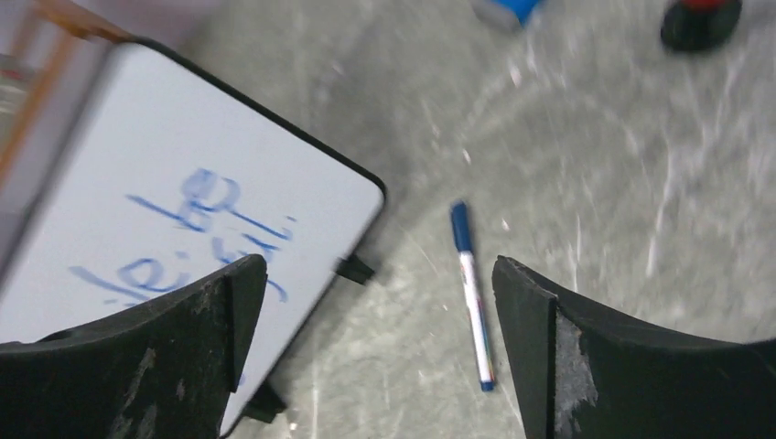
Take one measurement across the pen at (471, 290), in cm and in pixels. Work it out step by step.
True size ≈ 14.0 cm
Endpoints: (457, 202), (487, 390)
Size in pixels = √((487 − 457)² + (390 − 202)²) = 190 px
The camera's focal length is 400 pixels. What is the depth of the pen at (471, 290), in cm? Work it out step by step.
Depth = focal length × true size / size in pixels = 400 × 14.0 / 190 = 29.5 cm
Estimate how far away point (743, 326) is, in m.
0.223
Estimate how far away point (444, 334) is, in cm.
30.9
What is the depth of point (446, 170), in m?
0.336
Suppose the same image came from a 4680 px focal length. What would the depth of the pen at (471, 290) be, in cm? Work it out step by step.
Depth = focal length × true size / size in pixels = 4680 × 14.0 / 190 = 344.8 cm
